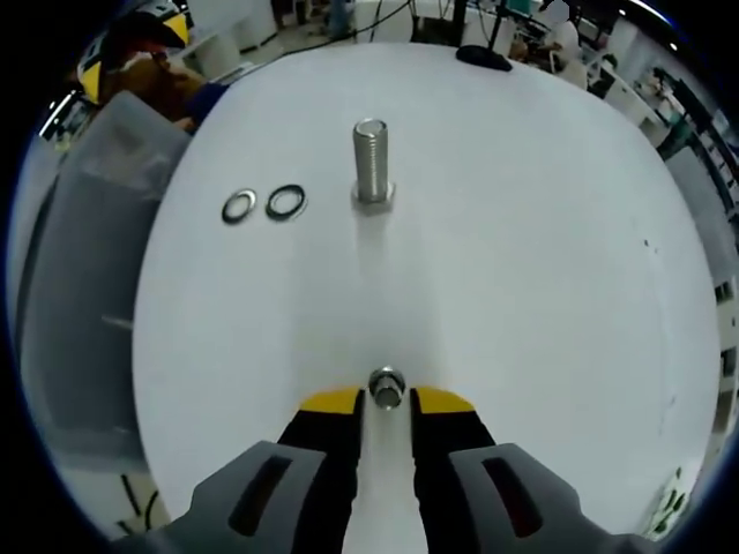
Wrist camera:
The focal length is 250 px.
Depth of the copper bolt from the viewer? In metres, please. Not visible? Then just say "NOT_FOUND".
NOT_FOUND
depth check: the large bolt beyond point 228,99? Not visible? Then just say "NOT_FOUND".
Nope
